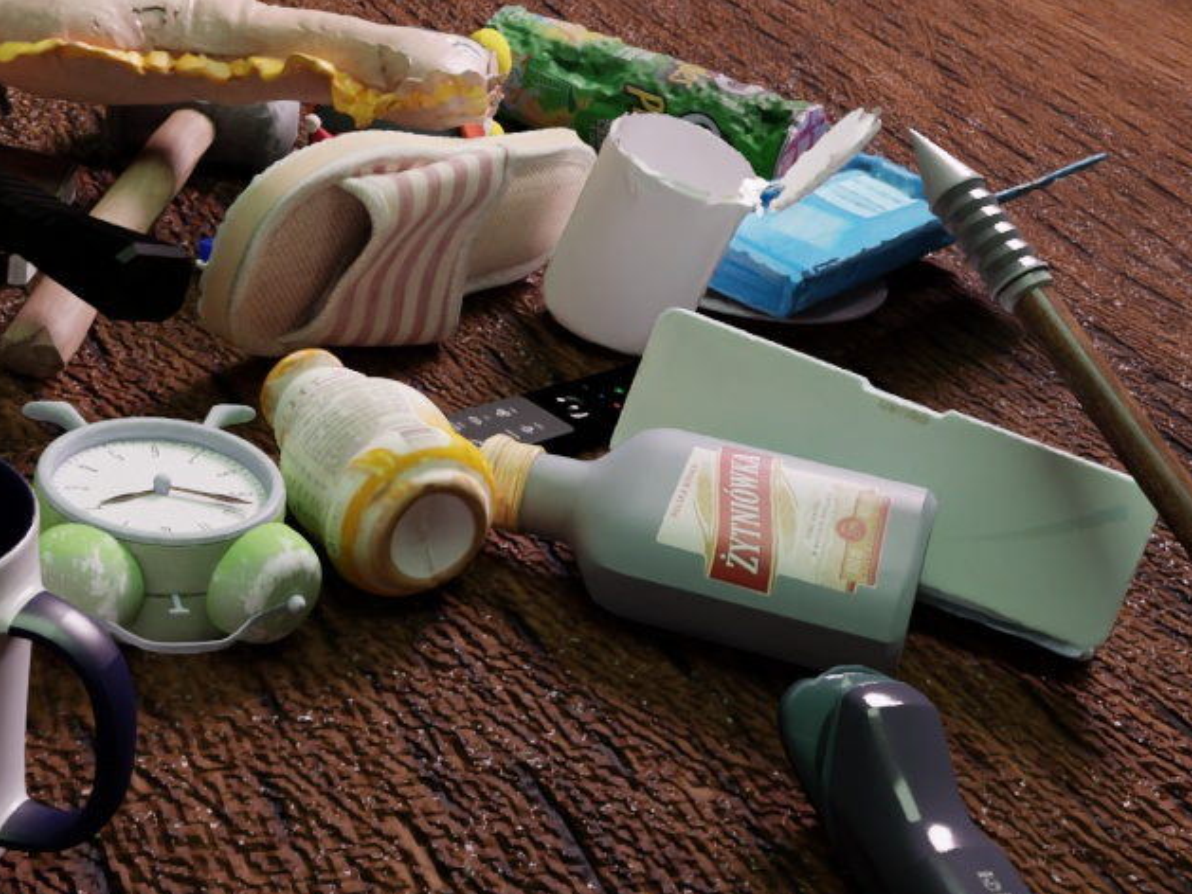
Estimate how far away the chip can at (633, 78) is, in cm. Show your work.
Opposite edges: (487, 23), (823, 134)
Actual size parallel to the image plane: about 22.0 cm
Apparent size = sqrt((823 - 487)^2 + (134 - 23)^2) = 354 px
Focal length: about 1740 px
Distance from the camera = focal length * actual size / apparent size = 1740 * 22.0 / 354 = 108.1 cm
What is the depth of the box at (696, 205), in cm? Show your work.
Opposite edges: (609, 349), (863, 110)
Actual size parallel to the image plane: about 16.2 cm
Apparent size = sqrt((863 - 609)^2 + (349 - 110)^2) = 349 px
Distance from the camera = focal length * actual size / apparent size = 1740 * 16.2 / 349 = 80.8 cm
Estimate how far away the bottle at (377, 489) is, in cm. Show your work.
Opposite edges: (282, 357), (456, 577)
Actual size parallel to the image plane: about 9.9 cm
Apparent size = sqrt((456 - 282)^2 + (577 - 357)^2) = 280 px
Distance from the camera = focal length * actual size / apparent size = 1740 * 9.9 / 280 = 61.5 cm
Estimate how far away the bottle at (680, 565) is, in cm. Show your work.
Opposite edges: (481, 454), (924, 560)
Actual size parallel to the image plane: about 16.2 cm
Apparent size = sqrt((924 - 481)^2 + (560 - 454)^2) = 456 px
Distance from the camera = focal length * actual size / apparent size = 1740 * 16.2 / 456 = 61.8 cm
